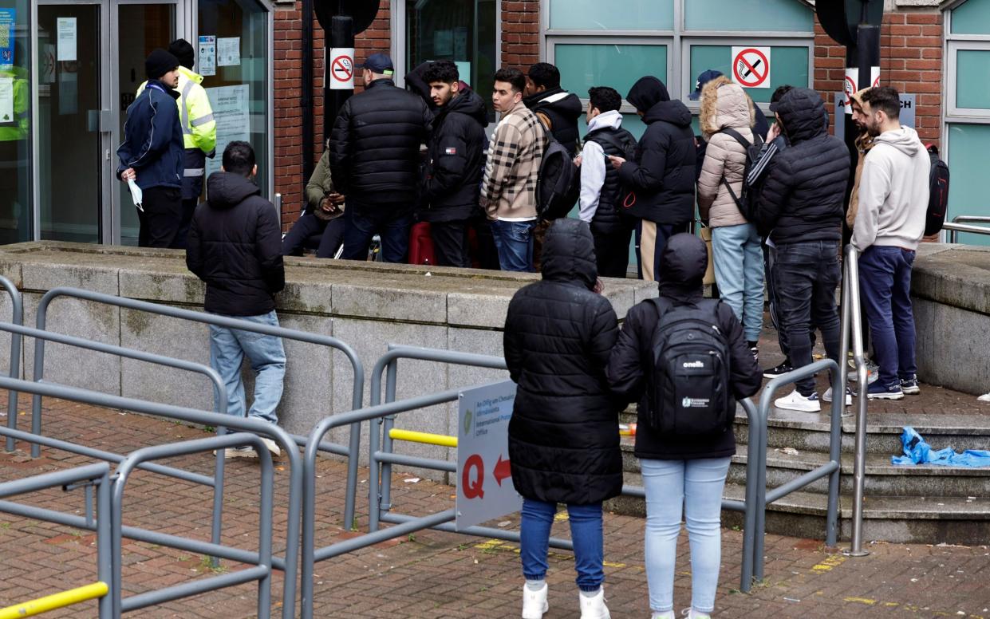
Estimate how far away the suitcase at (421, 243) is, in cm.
1077.3
